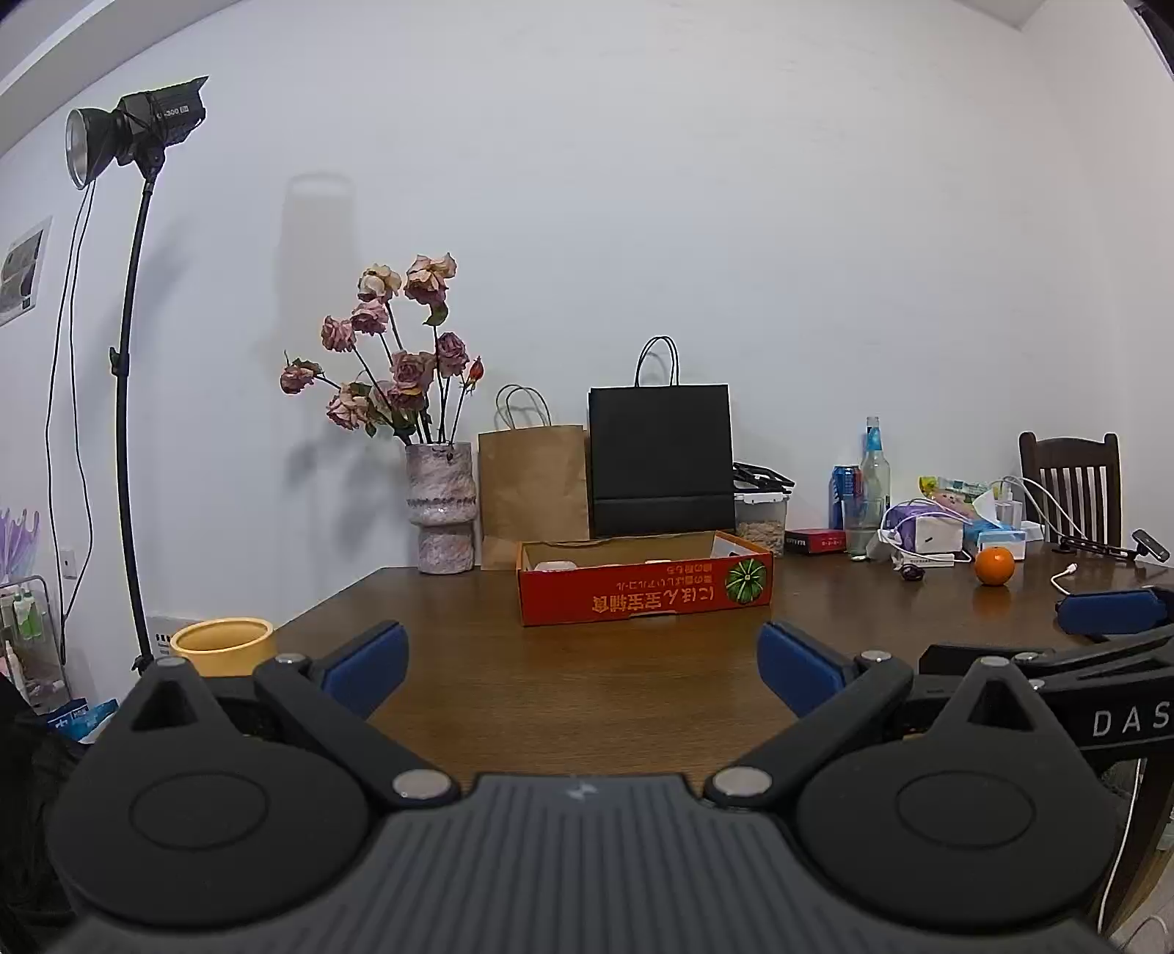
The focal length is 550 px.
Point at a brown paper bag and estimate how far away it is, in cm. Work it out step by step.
Pixel: (533, 478)
Opposite edges: (479, 478), (586, 475)
Apparent size = sqrt((586 - 479)**2 + (478 - 475)**2) = 107 px
Physical size ~ 20.4 cm
Distance from the camera = focal length * physical size / apparent size = 550 * 20.4 / 107 = 104.9 cm
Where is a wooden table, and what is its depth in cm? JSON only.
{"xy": [588, 683], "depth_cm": 47.3}
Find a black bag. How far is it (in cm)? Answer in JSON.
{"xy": [661, 463], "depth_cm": 95.4}
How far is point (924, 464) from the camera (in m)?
1.055
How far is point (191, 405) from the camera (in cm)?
106.0
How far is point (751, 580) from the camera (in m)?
0.669
